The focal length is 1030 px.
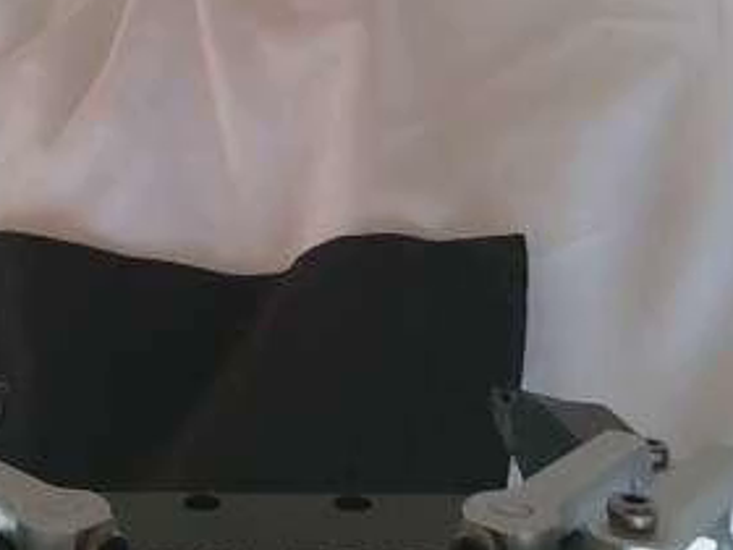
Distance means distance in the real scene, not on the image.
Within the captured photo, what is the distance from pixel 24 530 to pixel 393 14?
248 millimetres

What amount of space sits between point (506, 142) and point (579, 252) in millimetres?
42

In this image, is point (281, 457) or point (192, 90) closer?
point (281, 457)

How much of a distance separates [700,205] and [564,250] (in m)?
0.034

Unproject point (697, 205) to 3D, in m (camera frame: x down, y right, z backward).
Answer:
(-0.018, 0.080, -0.268)

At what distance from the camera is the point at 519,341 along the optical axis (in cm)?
26.7

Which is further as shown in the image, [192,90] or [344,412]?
[192,90]

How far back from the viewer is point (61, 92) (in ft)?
1.219

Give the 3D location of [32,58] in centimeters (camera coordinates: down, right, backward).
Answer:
(-8.8, -13.5, -39.9)

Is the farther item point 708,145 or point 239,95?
point 239,95

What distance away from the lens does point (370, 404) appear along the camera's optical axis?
0.268 m

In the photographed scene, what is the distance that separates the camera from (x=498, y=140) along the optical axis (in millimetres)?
298

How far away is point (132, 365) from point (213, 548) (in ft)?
0.605

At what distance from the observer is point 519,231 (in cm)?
28.2

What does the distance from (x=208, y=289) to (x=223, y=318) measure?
0.012 m

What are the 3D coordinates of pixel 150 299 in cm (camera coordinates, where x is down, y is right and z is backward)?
(0.8, -6.6, -31.4)

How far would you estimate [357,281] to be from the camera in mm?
284

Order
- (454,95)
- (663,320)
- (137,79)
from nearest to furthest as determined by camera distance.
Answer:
(663,320), (454,95), (137,79)

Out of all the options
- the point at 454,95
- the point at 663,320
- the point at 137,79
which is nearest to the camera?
the point at 663,320

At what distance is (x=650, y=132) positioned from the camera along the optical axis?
0.928 feet

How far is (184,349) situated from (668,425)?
0.134m

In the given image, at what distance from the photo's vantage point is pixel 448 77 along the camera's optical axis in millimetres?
316

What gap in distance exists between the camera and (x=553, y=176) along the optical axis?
0.940ft
